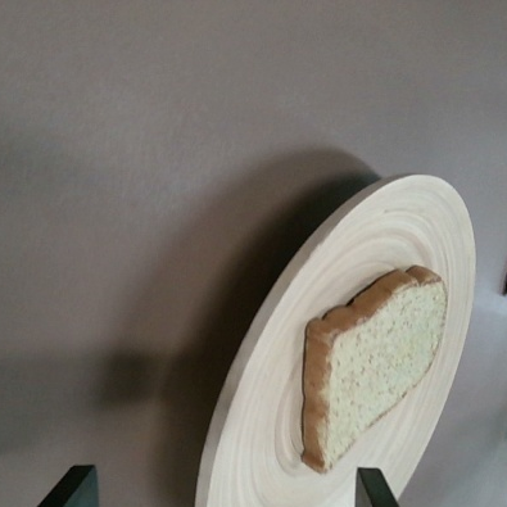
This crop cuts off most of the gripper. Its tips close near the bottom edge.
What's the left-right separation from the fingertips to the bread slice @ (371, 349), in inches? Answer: right by 3.4 in
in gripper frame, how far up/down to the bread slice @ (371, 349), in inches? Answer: up by 0.9 in
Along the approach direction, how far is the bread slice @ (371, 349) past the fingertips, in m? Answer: 0.166 m
